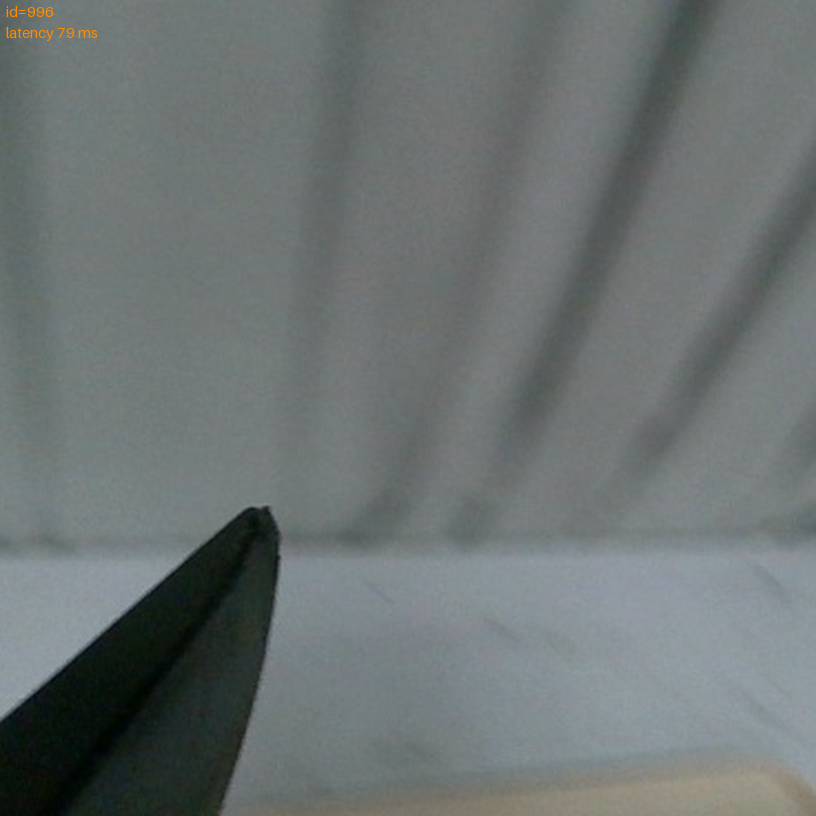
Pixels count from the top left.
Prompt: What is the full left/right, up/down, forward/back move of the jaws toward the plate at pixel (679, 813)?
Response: 2.9 inches to the right / 12.8 inches down / 6.4 inches forward

